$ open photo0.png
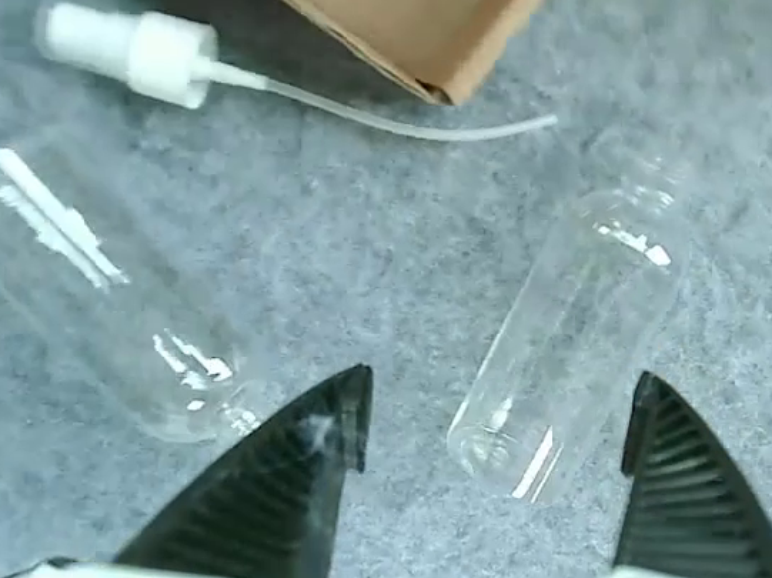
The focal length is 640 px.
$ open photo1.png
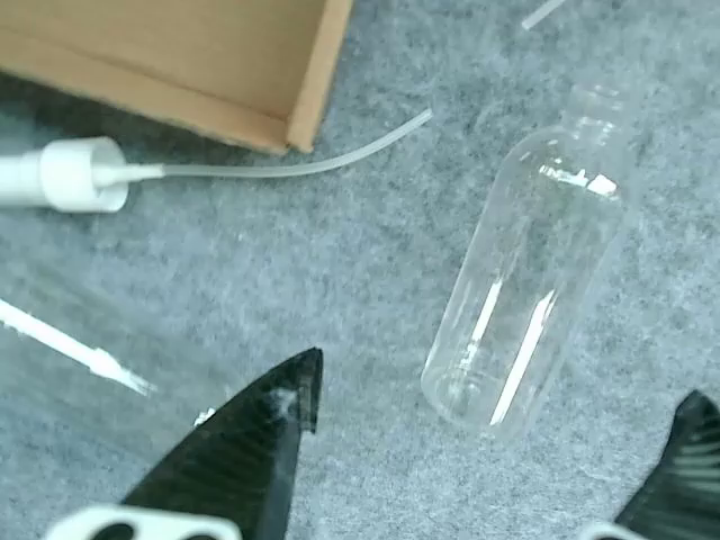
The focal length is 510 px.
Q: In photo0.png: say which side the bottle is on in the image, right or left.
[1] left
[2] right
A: 2
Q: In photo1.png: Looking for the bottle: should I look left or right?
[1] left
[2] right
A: 2
